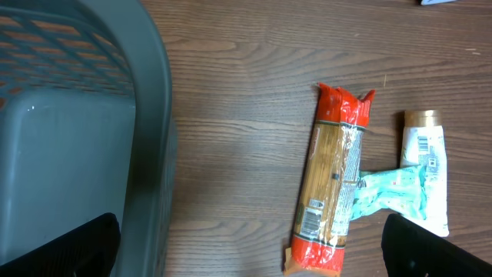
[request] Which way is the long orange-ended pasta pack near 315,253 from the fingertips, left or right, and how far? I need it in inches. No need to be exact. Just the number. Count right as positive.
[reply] 4
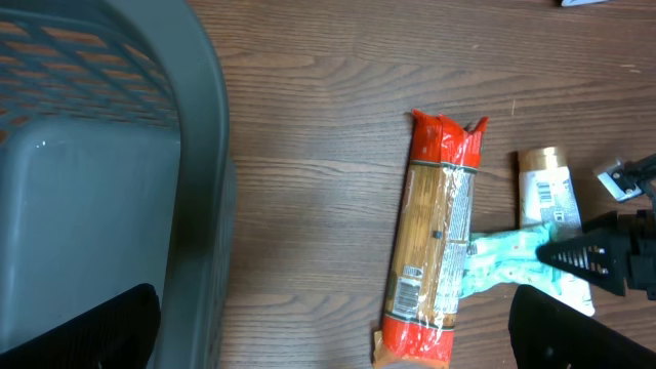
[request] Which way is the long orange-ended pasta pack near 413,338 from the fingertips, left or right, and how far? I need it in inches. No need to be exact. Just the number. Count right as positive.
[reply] 4
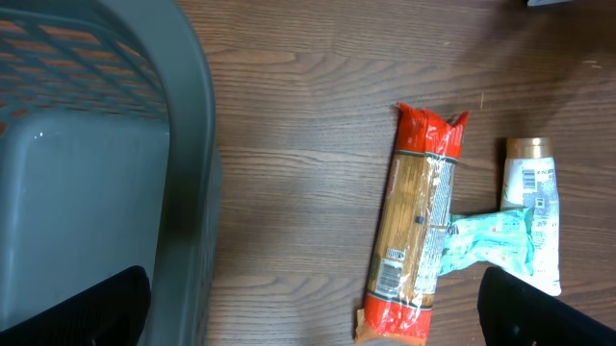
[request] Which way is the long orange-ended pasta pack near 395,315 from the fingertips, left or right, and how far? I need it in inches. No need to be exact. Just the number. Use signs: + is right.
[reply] 4
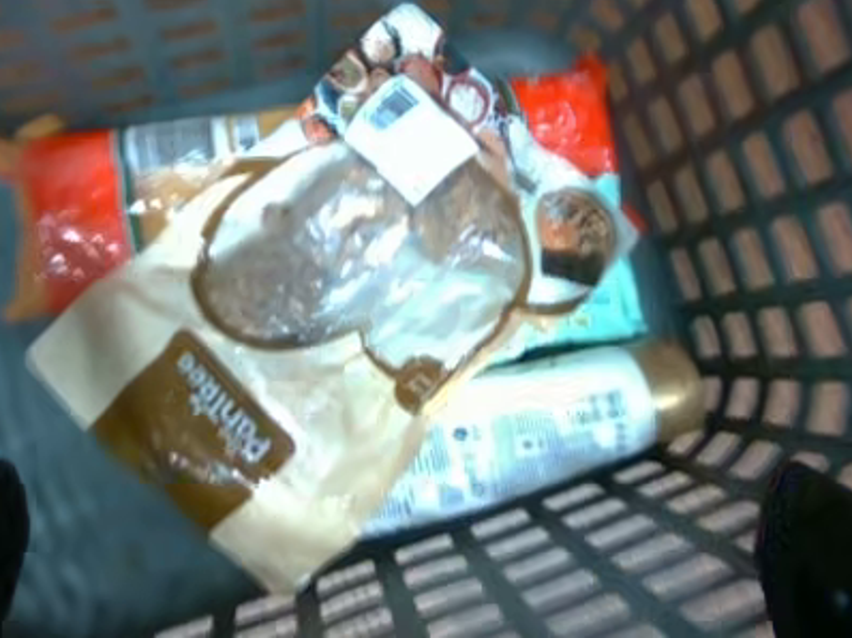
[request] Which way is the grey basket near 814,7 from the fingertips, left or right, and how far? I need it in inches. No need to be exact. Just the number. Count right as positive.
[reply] 6
